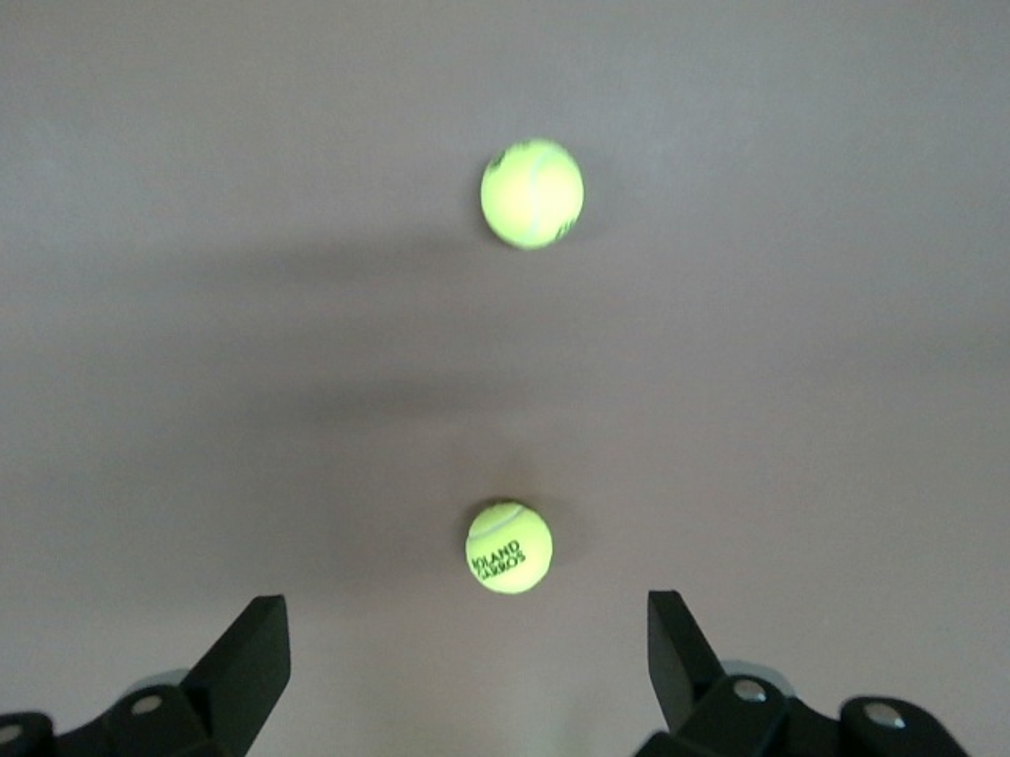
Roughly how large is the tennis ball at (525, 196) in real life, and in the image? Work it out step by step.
Physical size ≈ 6.6 cm
Opposite edges: (485, 217), (578, 170)
Size in the image = sqrt((578 - 485)^2 + (217 - 170)^2) = 104 px
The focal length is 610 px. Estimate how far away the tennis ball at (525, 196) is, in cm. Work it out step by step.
Depth = focal length * physical size / size in the image = 610 * 6.6 / 104 = 38.7 cm
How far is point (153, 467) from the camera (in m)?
0.49
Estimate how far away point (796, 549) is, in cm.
51.7
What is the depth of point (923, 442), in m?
0.49
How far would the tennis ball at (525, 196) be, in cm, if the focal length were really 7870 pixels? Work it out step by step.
Depth = focal length * physical size / size in the image = 7870 * 6.6 / 104 = 499.4 cm
